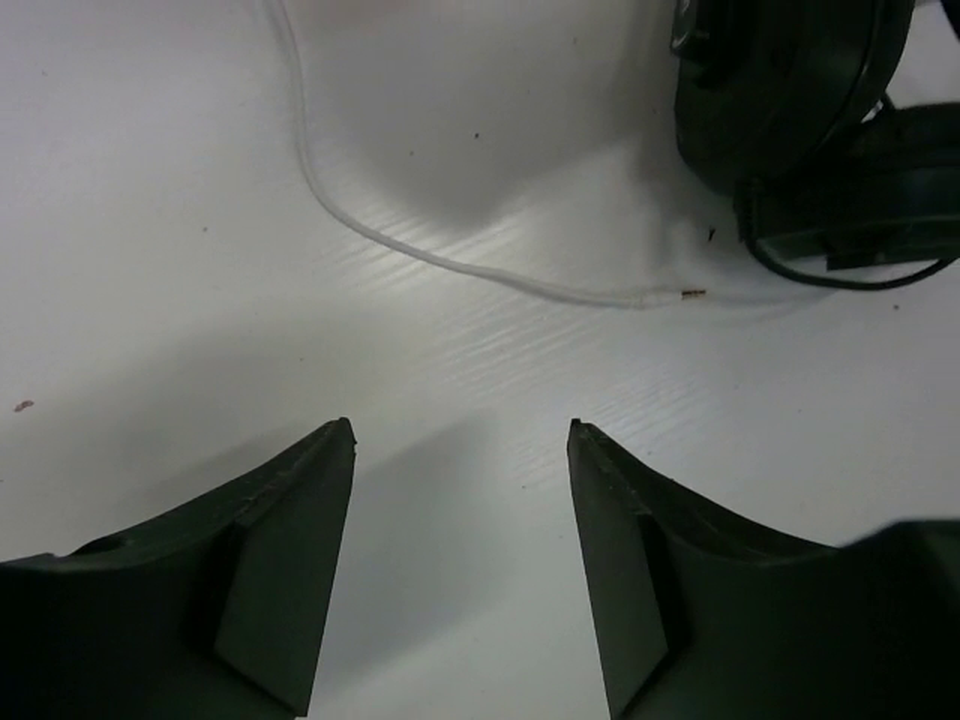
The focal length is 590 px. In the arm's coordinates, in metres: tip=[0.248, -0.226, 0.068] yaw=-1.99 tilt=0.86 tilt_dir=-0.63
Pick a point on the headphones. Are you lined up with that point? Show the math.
Headphones: at (845, 179)
Spot straight below the gripper: (423, 405)
Error right in the image ≈ 0.115 m
Error up in the image ≈ 0.070 m
Image right, in the arm's axes = (cos(yaw), sin(yaw)) = (cos(-1.99), sin(-1.99)) = (-0.407, -0.913)
Image up, in the arm's axes = (-sin(yaw), cos(yaw)) = (0.913, -0.407)
Move = error right × image right + error up × image up = 0.115 × (-0.407, -0.913) + 0.070 × (0.913, -0.407) = (0.017, -0.133) m
New position = tip + move = (0.248, -0.226) + (0.017, -0.133) = (0.265, -0.359) m
Distance to move = √(0.017² + (-0.133)²) = 0.134 m
Lined up (within 0.02 m)? 0.134 ≥ 0.02, so no
